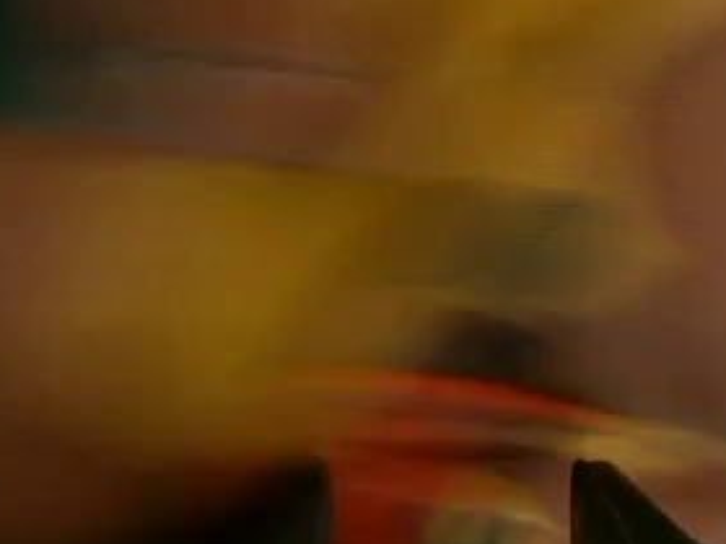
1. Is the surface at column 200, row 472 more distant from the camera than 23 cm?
Nope
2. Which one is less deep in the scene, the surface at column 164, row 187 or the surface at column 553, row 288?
The surface at column 164, row 187
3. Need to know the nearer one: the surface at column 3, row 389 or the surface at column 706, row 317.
The surface at column 3, row 389
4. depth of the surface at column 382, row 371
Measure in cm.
13.5 cm
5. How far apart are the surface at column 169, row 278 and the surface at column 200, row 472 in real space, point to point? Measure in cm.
2.5 cm
